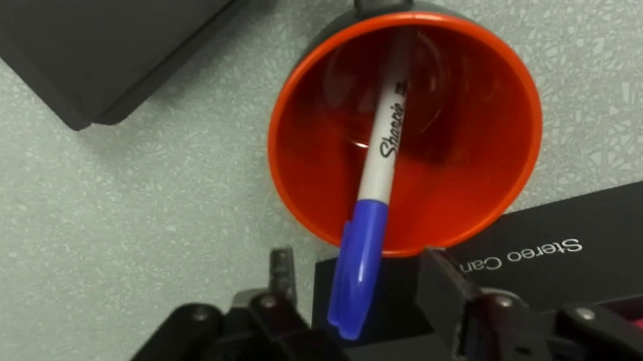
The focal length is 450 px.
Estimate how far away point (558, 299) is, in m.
0.20
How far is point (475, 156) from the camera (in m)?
0.17
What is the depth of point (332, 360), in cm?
9.2
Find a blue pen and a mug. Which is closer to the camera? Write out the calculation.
Blue pen: at (359, 260), depth ~ 15.7 cm
Mug: at (472, 122), depth ~ 17.9 cm
Compare the depths: 15.7 < 17.9
Closer: blue pen
